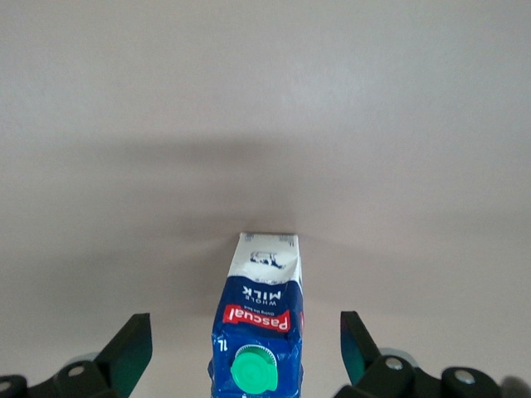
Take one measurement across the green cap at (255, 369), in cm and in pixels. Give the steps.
Physical span ≈ 3.4 cm
Endpoints: (231, 369), (276, 369)
Span in the image = 276 - 231 = 45 px
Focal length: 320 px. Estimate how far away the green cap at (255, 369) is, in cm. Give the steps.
Depth = focal length × physical span / span in the image = 320 × 3.4 / 45 = 24.2 cm
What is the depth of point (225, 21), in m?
0.354
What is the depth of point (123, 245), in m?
0.423
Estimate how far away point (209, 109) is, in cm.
37.8
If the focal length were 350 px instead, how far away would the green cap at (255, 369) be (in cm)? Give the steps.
Depth = focal length × physical span / span in the image = 350 × 3.4 / 45 = 26.4 cm
